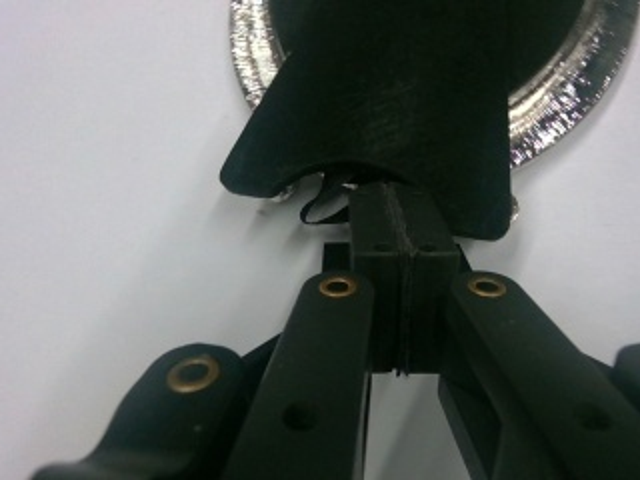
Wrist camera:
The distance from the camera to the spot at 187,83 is 6.8 inches.
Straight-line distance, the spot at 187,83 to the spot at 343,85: 2.9 inches.
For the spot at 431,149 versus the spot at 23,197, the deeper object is the spot at 23,197.
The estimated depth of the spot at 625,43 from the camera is 5.2 inches.
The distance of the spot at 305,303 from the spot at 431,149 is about 2.8 inches.
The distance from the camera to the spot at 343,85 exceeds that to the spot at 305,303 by 2.4 inches.
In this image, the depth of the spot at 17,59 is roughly 7.3 inches.
